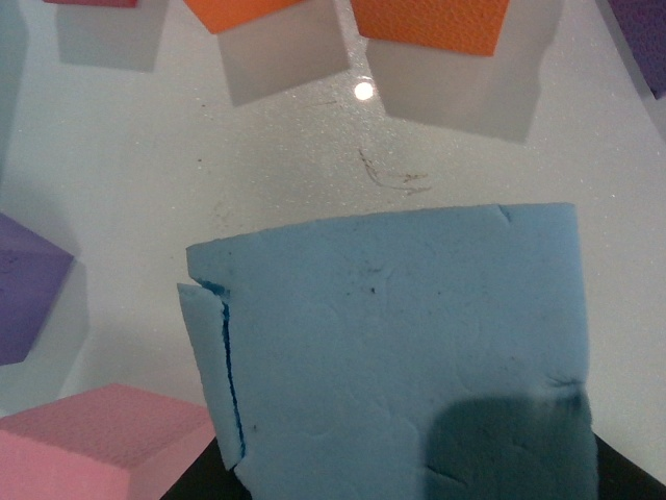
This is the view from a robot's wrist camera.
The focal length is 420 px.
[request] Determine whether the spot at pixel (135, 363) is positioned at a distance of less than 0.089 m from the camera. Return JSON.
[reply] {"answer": false}
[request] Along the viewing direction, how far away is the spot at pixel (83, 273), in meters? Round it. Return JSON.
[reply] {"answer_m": 0.22}
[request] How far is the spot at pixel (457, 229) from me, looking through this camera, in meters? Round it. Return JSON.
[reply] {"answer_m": 0.06}
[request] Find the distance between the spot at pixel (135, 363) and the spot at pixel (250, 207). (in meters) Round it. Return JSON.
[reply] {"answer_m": 0.10}
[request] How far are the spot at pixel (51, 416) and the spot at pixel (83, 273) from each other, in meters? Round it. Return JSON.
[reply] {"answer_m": 0.08}
